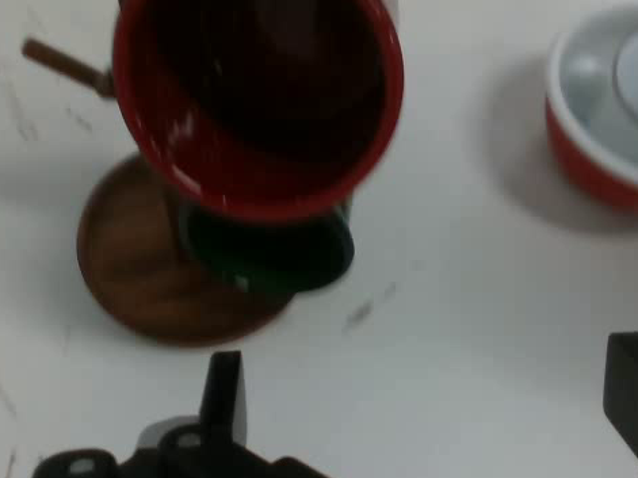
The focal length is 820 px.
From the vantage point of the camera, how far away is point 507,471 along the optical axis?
459 mm

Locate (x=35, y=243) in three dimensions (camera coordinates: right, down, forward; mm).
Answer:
(-177, 3, 507)

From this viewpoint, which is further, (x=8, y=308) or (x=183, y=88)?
(x=8, y=308)

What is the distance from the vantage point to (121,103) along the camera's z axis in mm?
281

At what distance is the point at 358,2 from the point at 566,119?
291 millimetres

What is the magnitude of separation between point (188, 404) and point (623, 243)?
11.63 inches

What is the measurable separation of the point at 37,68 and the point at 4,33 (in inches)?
1.63

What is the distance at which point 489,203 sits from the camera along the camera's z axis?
54.9 cm

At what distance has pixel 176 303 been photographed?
48.4cm

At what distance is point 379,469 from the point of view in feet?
1.489

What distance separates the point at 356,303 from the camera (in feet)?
1.650

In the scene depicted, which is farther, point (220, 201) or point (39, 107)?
point (39, 107)

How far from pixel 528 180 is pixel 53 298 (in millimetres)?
318

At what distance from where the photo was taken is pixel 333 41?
34.6 cm

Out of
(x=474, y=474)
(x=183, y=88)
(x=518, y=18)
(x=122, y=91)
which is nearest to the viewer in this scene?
(x=122, y=91)

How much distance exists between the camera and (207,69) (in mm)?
353

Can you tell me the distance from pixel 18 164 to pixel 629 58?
393mm

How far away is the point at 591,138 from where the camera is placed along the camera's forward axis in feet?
1.652

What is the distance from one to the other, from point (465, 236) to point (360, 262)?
2.81 inches

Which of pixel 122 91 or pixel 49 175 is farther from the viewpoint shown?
pixel 49 175

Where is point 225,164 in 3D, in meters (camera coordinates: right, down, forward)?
(-0.038, -0.030, 0.329)

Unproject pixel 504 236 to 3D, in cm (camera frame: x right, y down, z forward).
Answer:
(12.0, -0.2, 53.6)

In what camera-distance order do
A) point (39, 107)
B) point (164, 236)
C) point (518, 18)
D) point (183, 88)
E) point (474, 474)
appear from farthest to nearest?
point (518, 18), point (39, 107), point (164, 236), point (474, 474), point (183, 88)
